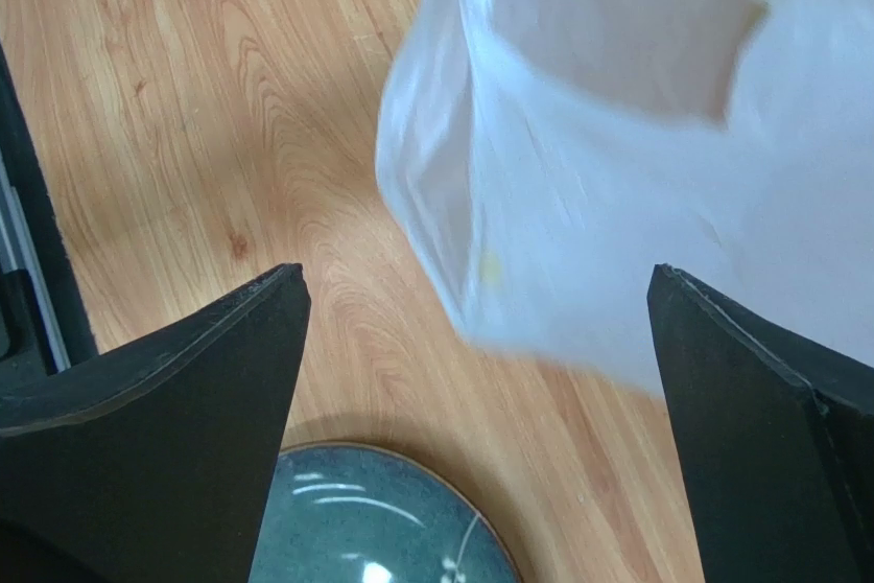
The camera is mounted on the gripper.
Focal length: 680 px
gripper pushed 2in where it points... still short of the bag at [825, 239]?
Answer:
yep
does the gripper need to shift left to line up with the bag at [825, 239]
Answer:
nope
